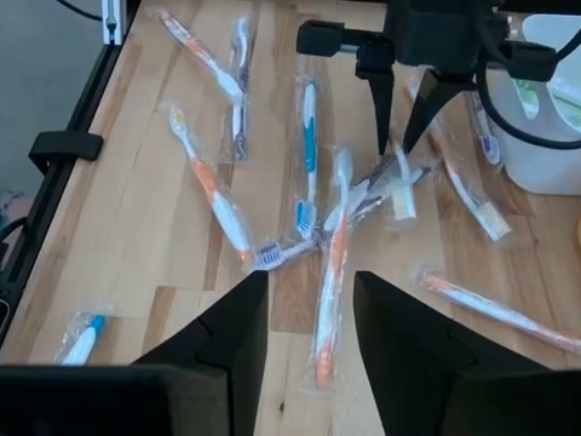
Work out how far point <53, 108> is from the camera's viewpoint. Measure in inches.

Approximately 57in.

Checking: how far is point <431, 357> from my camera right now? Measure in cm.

Approximately 6cm.

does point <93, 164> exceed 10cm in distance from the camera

Yes.

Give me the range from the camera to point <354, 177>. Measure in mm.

Approximately 350mm.

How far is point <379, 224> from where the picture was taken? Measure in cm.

Approximately 33cm.

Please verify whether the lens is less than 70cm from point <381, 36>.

Yes.

